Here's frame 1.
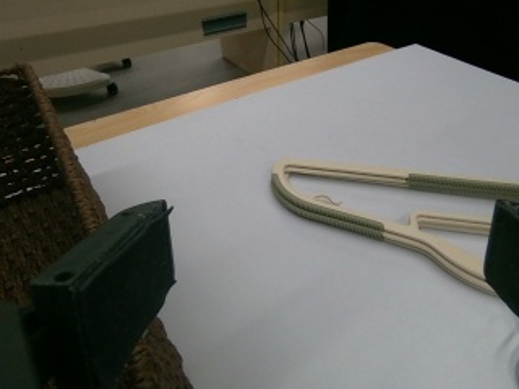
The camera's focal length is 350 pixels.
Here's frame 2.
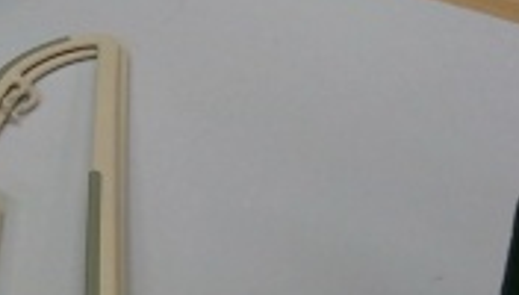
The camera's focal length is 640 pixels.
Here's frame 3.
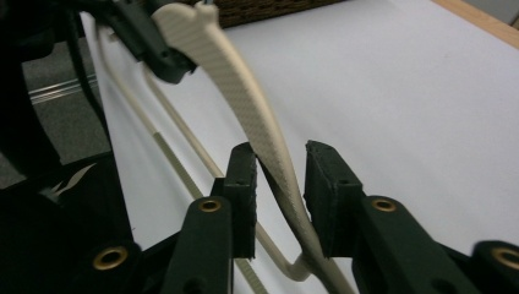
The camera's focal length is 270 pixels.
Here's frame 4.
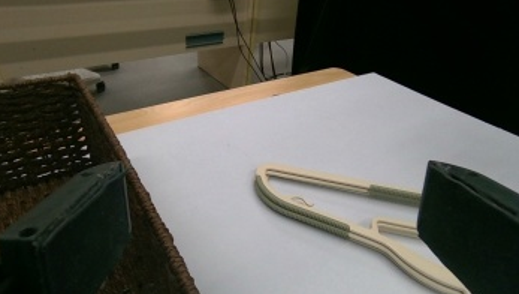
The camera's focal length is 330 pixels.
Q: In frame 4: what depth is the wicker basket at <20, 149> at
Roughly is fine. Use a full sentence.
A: Measured from the camera, the wicker basket at <20, 149> is 322 mm away.
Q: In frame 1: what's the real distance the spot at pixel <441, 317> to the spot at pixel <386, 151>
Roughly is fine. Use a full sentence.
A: The direct distance between the spot at pixel <441, 317> and the spot at pixel <386, 151> works out to 207 mm.
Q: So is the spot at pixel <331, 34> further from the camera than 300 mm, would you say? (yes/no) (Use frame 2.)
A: yes
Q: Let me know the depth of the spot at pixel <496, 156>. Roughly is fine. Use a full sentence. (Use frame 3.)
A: Measured from the camera, the spot at pixel <496, 156> is 246 mm away.
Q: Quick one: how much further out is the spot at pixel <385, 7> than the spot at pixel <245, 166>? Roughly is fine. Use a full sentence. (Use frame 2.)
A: The depth of the spot at pixel <385, 7> exceeds that of the spot at pixel <245, 166> by 126 mm.
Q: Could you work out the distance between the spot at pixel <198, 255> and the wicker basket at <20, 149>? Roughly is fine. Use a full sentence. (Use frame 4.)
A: In the real scene, the spot at pixel <198, 255> and the wicker basket at <20, 149> are separated by 218 mm, point to point.
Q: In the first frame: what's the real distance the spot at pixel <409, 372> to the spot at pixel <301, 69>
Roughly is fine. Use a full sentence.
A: The actual distance between the spot at pixel <409, 372> and the spot at pixel <301, 69> is close to 524 mm.
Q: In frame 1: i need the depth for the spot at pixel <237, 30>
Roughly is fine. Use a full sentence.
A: The distance between the lens and the spot at pixel <237, 30> is 1575 mm.
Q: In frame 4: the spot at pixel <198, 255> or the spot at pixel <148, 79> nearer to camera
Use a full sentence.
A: In the comparison between the spot at pixel <198, 255> and the spot at pixel <148, 79>, the closer to the camera is the spot at pixel <198, 255>.
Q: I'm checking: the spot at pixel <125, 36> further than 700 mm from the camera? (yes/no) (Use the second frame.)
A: no
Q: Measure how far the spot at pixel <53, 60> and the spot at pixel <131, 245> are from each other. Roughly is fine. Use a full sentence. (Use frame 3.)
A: A straight line from the spot at pixel <53, 60> to the spot at pixel <131, 245> would be 1638 mm long.
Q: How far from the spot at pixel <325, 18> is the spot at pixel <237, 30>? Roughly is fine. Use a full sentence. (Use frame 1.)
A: The Euclidean distance from the spot at pixel <237, 30> to the spot at pixel <325, 18> measures 671 mm.
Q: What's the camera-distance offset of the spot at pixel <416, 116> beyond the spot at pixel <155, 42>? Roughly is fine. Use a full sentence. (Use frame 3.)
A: The additional distance from the camera to the spot at pixel <416, 116>, beyond the spot at pixel <155, 42>, is 151 mm.
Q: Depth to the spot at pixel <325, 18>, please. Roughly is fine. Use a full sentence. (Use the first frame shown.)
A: The estimated depth of the spot at pixel <325, 18> from the camera is 1970 mm.
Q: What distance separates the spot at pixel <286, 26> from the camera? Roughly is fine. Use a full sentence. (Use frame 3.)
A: The camera is separated from the spot at pixel <286, 26> by 365 mm.
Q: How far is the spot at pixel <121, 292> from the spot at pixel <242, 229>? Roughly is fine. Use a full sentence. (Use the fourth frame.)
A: Measured in 3D, the distance from the spot at pixel <121, 292> to the spot at pixel <242, 229> is 129 mm.
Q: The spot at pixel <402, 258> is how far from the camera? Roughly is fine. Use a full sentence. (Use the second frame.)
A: The distance between the camera and the spot at pixel <402, 258> comes out to 276 mm.
